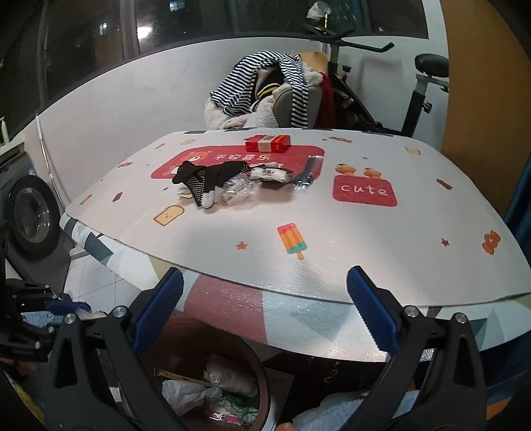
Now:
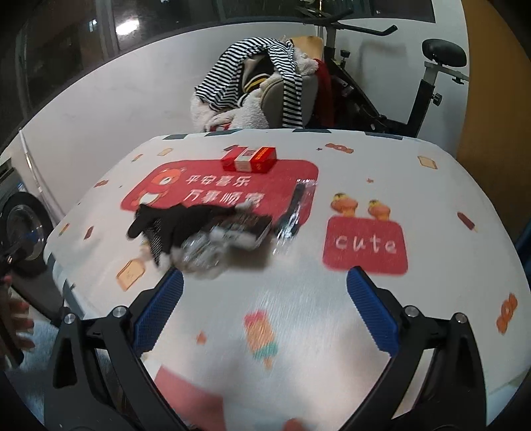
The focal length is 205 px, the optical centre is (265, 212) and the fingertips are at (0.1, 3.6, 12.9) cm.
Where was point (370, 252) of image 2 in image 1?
[367, 193]
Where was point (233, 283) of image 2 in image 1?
[266, 210]
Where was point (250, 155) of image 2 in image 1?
[270, 139]
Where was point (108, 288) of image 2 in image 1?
[144, 227]
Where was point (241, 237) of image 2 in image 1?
[276, 172]
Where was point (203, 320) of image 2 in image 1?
[242, 234]
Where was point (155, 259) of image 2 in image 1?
[197, 200]
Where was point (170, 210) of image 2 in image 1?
[210, 166]
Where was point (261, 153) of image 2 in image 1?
[278, 138]
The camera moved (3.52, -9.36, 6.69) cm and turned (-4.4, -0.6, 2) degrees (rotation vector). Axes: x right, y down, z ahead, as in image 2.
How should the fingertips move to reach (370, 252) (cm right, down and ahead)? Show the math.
In image 1: (367, 193)
Lens distortion: too large to triangulate
Estimated depth ~ 19.3 cm
Right of the camera ~ 11.0 cm
Down from the camera ~ 4.2 cm
Offset = (right, down, depth) - fingertips = (11.0, 4.2, 19.3) - (0.1, 3.6, 12.9) = (10.9, 0.6, 6.4) cm
Would the fingertips close on that exact spot? no
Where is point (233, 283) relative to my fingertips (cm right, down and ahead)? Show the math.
In image 1: (266, 210)
Lens distortion: small
Corrected for the turn = (266, 210) rotated by (4.4, 0.6, -2) degrees = (268, 194)
Disparity in y = 194 - 283 = -89 px
Pixels from centre = 194 - 212 = -18 px
Depth = (focal length * move down - pixels from centre * move ahead) / disparity = (205 * (-9.36) - (-18) * 6.69) / (-89) = (-1918.8 - (-120.42)) / (-89) = -1798.38 / (-89) = 20.2 cm
Right of the camera ~ -3.4 cm
Down from the camera ~ 7.3 cm
Offset = (right, down, depth) - fingertips = (-3.4, 7.3, 20.2) - (0.1, 3.6, 12.9) = (-3.5, 3.7, 7.3) cm
Would the fingertips close on that exact spot? no
